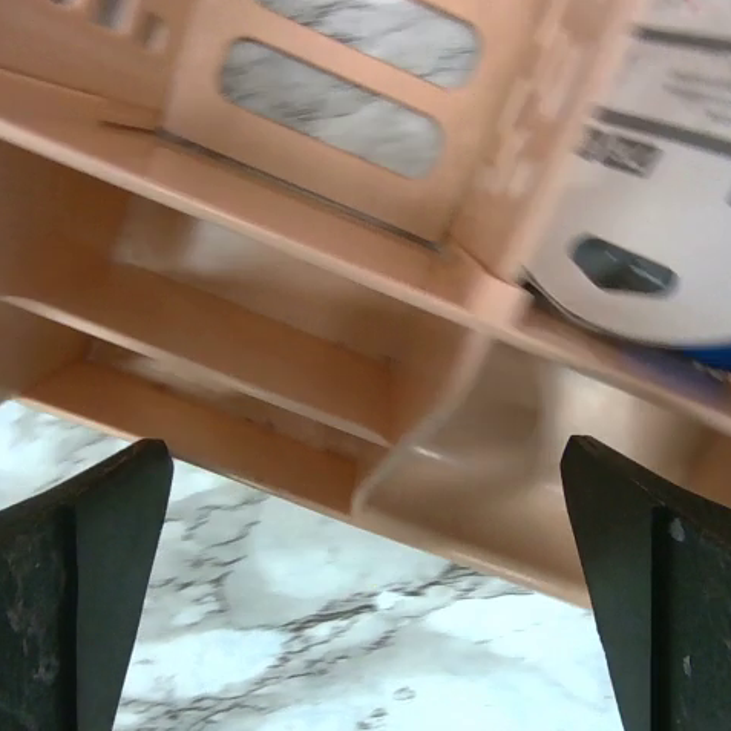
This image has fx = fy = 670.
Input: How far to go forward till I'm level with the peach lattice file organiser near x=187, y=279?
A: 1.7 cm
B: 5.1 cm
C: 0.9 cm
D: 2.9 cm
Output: B: 5.1 cm
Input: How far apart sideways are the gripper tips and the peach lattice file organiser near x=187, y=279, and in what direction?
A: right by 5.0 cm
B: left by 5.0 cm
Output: B: left by 5.0 cm
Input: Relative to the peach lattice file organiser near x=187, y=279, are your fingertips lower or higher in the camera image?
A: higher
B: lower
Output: B: lower
